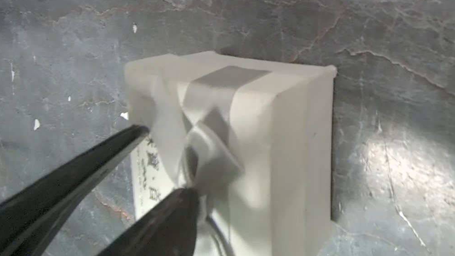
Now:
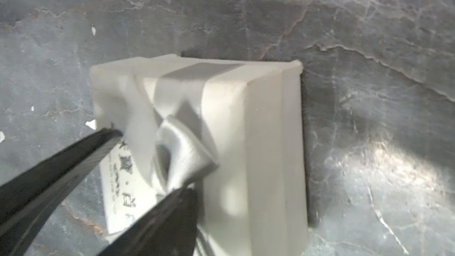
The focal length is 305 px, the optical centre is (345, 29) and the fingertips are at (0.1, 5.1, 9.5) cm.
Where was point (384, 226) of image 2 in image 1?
[403, 219]
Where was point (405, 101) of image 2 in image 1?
[427, 104]
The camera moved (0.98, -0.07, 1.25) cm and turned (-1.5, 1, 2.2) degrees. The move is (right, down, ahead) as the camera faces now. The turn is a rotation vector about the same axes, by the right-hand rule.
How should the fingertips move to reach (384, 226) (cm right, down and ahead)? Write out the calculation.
Same point in image 1: (403, 219)
Lens distortion: small
Corrected for the turn = (403, 219) rotated by (1.5, -1, -2.2) degrees = (404, 205)
Shift in y = 205 − 226 = -21 px
Pixels from centre = 205 − 29 = 176 px
Depth = (focal length × move down − pixels from centre × move ahead) / shift = (305 × (-0.07) − 176 × 1.25) / (-21) = (-21.35 − 220) / (-21) = -241.35 / (-21) = 11.5 cm
Right of the camera ≈ 1.5 cm
Down from the camera ≈ 7.0 cm
From the fingertips = (right, down, depth) − fingertips = (1.5, 7.0, 11.5) − (0.1, 5.1, 9.5) = (1.4, 1.9, 2.0) cm
Would closing now pinch that exact spot? no
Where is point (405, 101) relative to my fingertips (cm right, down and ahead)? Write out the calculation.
Same point in image 1: (427, 104)
Lens distortion: small
Corrected for the turn = (427, 104) rotated by (1.5, -1, -2.2) degrees = (423, 92)
Shift in x = 423 − 405 = 18 px
Pixels from centre = 423 − 345 = 78 px
Depth = (focal length × move right − pixels from centre × move ahead) / shift = (305 × 0.98 − 78 × 1.25) / 18 = (298.9 − 97.5) / 18 = 201.4 / 18 = 11.2 cm
Right of the camera = (x − centre x) × depth / focal length = (405 − 345) × 11.2 / 305 = 2.2 cm
Down from the camera = (y − centre y) × depth / focal length = (101 − 29) × 11.2 / 305 = 2.6 cm
From the fingertips = (right, down, depth) − fingertips = (2.2, 2.6, 11.2) − (0.1, 5.1, 9.5) = (2.1, -2.5, 1.7) cm
Would closing now pinch that exact spot? no
